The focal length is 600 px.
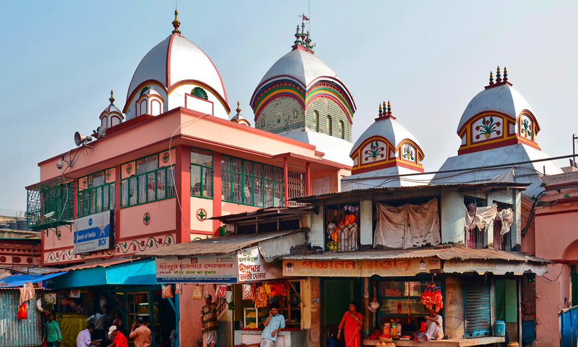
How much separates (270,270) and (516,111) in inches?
482

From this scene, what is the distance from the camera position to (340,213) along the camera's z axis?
14.4 m

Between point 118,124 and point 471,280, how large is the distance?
13.8 metres

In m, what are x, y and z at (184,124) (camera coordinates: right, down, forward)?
(-3.03, -1.43, 17.27)

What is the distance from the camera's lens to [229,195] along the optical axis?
1864cm

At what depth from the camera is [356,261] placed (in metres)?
12.7

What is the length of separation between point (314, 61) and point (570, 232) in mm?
16271

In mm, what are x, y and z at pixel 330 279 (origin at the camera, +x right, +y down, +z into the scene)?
(1004, 2576, 14516)

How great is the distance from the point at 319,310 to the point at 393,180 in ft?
35.3

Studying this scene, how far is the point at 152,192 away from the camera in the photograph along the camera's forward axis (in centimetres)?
1845

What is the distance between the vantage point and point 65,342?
59.9 ft

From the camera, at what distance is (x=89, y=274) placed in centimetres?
1641

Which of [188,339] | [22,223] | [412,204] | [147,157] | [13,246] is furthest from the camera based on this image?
[22,223]

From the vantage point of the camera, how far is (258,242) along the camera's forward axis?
13.5m

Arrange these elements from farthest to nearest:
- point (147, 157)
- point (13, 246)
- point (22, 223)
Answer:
point (22, 223), point (13, 246), point (147, 157)

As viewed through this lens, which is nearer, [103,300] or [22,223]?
[103,300]

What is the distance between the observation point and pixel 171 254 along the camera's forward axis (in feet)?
46.6

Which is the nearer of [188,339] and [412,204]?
[412,204]

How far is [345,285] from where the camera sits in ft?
49.2

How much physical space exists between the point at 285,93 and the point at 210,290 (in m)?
13.8

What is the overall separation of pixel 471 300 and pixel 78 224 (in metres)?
14.3

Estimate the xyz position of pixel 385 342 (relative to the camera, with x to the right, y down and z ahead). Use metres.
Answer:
(2.03, 3.54, 12.52)
